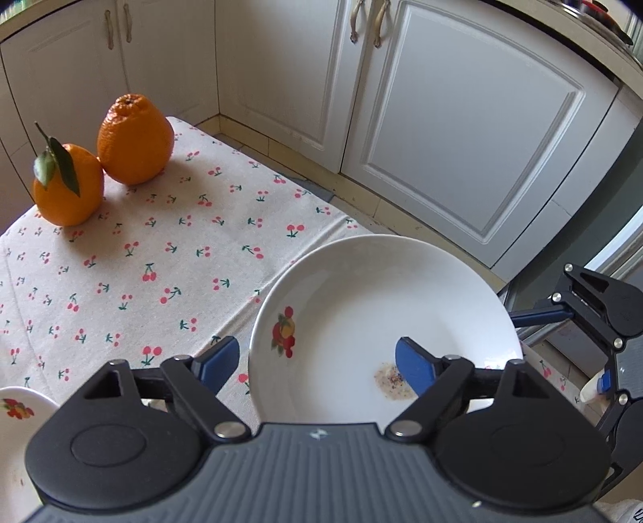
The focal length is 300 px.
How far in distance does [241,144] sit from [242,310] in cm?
112.8

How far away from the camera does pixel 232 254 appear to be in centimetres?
22.4

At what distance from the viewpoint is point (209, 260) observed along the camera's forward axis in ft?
0.722

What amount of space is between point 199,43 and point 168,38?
0.434ft

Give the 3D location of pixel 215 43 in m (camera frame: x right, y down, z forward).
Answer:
(-0.386, -0.849, 0.834)

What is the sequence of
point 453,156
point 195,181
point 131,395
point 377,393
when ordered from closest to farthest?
1. point 131,395
2. point 377,393
3. point 195,181
4. point 453,156

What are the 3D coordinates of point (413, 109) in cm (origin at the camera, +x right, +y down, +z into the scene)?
(23.7, -40.4, 64.8)

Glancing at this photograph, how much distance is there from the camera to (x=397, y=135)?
735 mm

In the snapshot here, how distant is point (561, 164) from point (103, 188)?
81.7cm

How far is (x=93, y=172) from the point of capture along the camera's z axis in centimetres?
20.3

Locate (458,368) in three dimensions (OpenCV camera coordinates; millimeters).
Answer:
(46, 32, 87)

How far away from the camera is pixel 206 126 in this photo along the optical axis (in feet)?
3.612

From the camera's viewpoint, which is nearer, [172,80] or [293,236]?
[293,236]

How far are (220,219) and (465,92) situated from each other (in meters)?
0.622

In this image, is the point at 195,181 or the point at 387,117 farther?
the point at 387,117

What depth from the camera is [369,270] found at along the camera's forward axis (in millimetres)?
205

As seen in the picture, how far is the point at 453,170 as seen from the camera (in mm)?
699

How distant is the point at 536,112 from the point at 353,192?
2.105ft

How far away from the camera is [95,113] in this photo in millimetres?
654

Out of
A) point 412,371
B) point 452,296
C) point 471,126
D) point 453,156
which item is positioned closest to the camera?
point 412,371

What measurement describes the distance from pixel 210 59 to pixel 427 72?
0.813m

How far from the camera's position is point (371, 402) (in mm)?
170

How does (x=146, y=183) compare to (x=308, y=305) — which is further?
(x=146, y=183)
